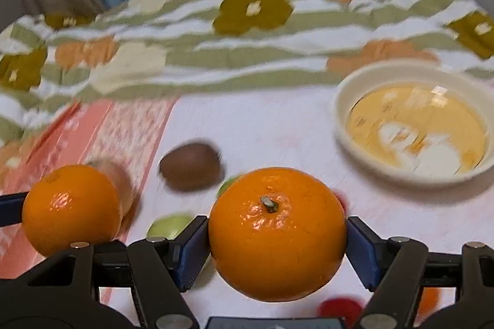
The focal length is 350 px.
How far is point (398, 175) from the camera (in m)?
0.292
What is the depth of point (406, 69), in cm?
41.7
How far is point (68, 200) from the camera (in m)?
0.143
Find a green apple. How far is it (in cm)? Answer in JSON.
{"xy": [167, 227], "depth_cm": 26.0}
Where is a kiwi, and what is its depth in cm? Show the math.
Location: (190, 166)
Edges: (184, 144), (196, 190)
Apparent size = sqrt((196 - 184)**2 + (190 - 144)**2) = 48 px
True size ~ 4.8 cm
Distance = focal length * true size / apparent size = 350 * 4.8 / 48 = 35.0 cm
